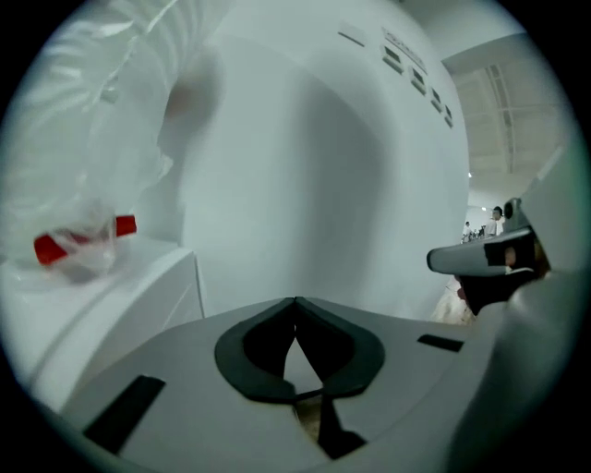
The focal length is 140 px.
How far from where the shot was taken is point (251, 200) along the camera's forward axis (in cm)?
20.4

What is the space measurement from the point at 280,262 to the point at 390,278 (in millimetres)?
315

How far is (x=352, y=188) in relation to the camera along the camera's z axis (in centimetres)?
24.1

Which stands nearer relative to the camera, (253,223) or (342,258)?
(253,223)

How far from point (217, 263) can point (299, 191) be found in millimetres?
181

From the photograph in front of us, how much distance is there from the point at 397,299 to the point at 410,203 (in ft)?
1.030

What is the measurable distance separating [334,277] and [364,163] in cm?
23.6

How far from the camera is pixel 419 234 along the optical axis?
1.079 feet

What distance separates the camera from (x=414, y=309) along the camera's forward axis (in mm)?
447

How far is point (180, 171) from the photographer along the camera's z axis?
16.4 centimetres

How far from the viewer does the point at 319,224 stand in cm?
24.1

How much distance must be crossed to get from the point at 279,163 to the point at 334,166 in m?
0.096

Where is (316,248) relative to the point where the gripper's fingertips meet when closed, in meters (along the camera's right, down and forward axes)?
(0.032, -0.027, 0.140)

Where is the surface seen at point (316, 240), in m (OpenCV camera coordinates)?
(0.039, 0.013, 0.247)

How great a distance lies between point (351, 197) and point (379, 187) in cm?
7.9

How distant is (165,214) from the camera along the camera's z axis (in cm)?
17.1

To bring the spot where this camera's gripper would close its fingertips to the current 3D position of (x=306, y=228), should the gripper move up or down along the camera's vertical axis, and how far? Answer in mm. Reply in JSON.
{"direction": "up", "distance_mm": 62}

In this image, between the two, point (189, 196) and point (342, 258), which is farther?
point (342, 258)

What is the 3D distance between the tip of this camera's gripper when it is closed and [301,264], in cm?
14.1

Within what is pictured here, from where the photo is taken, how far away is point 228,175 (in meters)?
0.186

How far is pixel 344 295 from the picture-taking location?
29.9 centimetres

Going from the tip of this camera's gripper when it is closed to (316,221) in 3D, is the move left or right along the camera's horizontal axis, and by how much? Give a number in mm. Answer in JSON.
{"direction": "right", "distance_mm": 30}

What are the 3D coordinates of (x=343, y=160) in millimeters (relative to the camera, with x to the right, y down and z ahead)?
(89, -131, 224)

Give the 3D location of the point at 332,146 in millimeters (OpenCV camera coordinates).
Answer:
(67, -151, 213)

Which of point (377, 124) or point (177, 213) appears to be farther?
point (377, 124)
